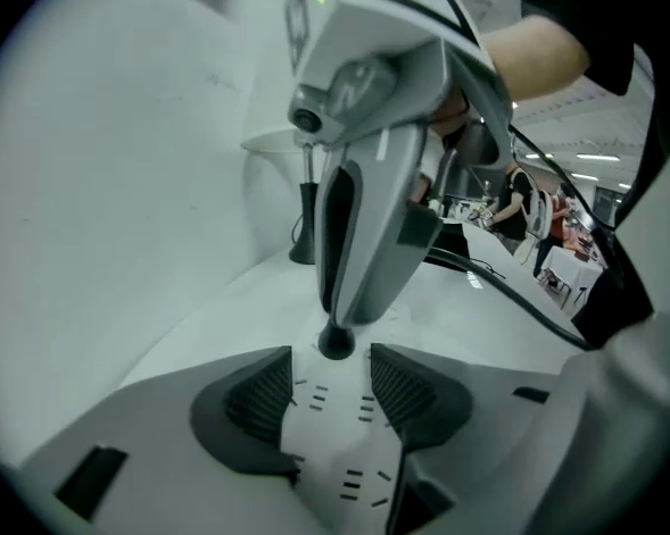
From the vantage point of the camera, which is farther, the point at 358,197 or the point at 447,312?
the point at 447,312

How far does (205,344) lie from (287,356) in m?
0.141

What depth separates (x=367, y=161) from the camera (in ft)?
0.265

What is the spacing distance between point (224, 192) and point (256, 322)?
19.3 cm

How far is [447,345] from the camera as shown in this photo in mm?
143

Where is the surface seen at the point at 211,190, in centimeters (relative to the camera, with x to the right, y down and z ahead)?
(-17.1, -10.7, 19.4)

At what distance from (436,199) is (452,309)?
0.536 ft

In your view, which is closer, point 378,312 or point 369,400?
point 369,400

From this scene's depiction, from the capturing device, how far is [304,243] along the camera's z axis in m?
0.301

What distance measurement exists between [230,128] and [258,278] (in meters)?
0.243

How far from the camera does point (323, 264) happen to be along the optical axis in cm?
12.5

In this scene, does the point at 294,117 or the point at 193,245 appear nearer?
the point at 294,117

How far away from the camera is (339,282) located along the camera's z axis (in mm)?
100

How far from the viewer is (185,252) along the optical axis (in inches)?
6.84

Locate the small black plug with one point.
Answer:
(336, 341)

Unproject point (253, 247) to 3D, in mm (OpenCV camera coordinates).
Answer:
(-149, -37, 293)

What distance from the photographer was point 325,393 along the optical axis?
0.075 m

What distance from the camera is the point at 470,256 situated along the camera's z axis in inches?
12.32
